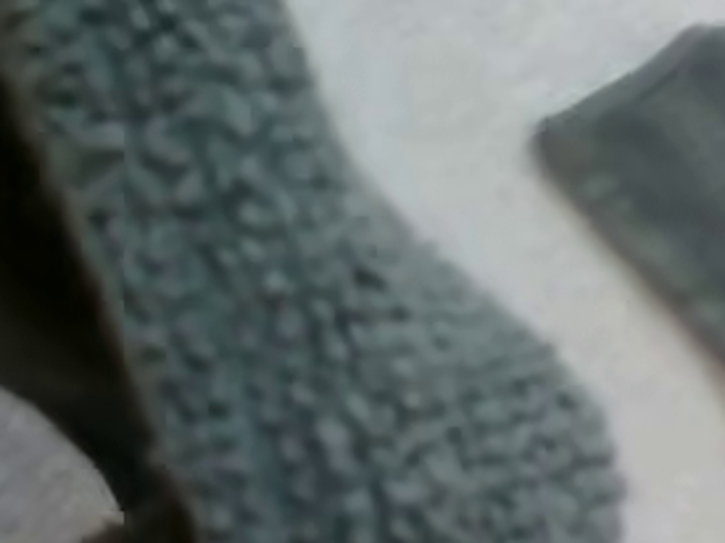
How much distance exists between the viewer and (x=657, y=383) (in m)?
0.505

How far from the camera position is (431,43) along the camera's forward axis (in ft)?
1.772

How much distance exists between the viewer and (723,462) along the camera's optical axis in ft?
1.638

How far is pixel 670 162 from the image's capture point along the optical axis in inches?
21.28

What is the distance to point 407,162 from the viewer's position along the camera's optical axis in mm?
511

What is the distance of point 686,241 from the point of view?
0.528 meters

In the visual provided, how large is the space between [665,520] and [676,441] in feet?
0.090

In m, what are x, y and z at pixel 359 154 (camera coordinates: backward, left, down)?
(-0.506, 0.001, -0.037)

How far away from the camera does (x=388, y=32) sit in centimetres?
53.5

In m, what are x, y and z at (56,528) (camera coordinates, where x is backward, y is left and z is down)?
(-0.411, 0.078, 0.065)

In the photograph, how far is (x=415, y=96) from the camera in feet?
1.723

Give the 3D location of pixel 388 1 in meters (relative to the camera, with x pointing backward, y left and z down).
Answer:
(-0.542, -0.009, -0.092)

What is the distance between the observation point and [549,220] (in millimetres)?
521
